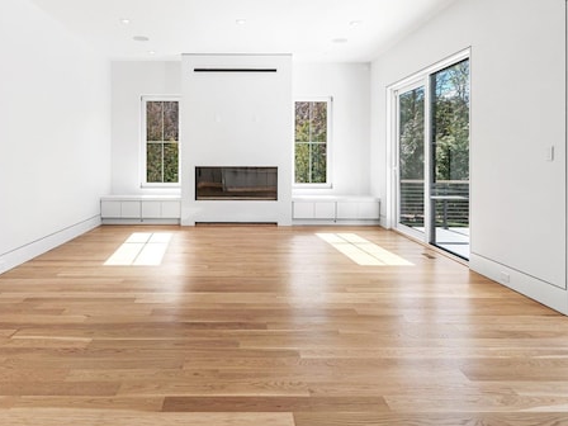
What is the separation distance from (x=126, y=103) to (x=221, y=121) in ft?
5.87

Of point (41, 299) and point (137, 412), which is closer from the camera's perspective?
point (137, 412)

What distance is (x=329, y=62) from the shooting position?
8.71m

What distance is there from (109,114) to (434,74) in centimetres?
529

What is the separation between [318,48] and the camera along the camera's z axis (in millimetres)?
7596

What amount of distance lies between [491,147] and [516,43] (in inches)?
35.0

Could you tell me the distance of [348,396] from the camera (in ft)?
7.03

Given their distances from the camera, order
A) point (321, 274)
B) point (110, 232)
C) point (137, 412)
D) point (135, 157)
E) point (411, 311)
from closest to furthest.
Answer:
point (137, 412) < point (411, 311) < point (321, 274) < point (110, 232) < point (135, 157)

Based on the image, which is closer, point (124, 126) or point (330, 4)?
point (330, 4)

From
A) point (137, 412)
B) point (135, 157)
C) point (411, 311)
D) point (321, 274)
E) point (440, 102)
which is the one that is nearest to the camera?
point (137, 412)

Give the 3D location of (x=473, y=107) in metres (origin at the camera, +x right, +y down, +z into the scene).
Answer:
(1.78, -1.01, 4.98)

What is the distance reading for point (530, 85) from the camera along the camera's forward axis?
3.99m

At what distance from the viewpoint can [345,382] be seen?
2286mm

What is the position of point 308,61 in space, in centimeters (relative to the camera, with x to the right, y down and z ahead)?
(40, -255, 855)

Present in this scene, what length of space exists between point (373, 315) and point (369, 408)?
1.36 m

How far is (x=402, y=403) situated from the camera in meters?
2.10

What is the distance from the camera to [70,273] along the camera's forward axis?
4469mm

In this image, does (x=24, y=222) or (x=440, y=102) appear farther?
(x=440, y=102)

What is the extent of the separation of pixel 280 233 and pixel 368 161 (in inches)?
95.8

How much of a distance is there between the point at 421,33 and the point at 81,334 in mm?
5309

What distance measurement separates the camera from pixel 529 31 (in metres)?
4.01

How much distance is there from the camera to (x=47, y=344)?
2636 mm

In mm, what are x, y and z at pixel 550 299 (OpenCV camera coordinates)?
(1848, 605, 3723)
